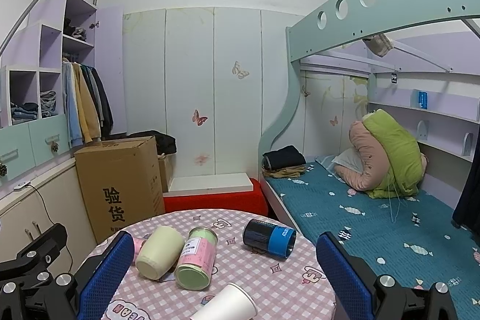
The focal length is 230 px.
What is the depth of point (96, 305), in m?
0.066
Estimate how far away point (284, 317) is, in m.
0.314
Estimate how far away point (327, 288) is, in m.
0.360
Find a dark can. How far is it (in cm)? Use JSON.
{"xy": [269, 237], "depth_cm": 46.4}
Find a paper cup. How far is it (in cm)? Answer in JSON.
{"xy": [223, 312], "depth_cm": 28.2}
